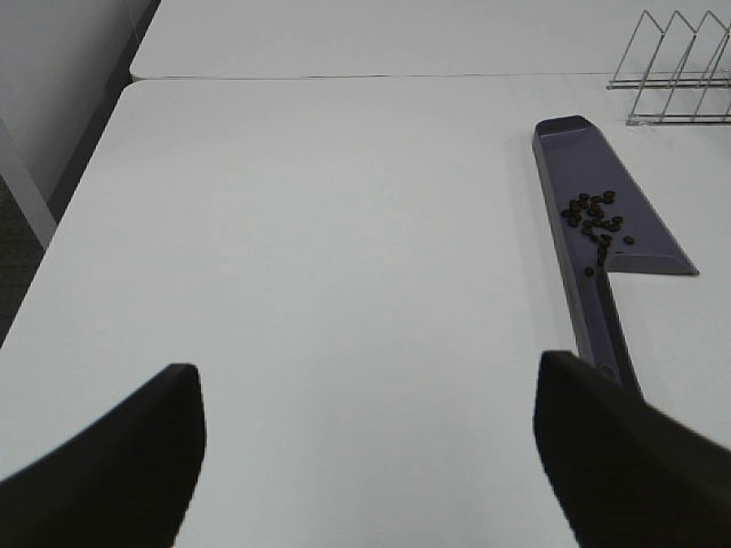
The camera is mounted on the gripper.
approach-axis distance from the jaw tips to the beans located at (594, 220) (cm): 35
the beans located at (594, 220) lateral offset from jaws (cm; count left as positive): -20
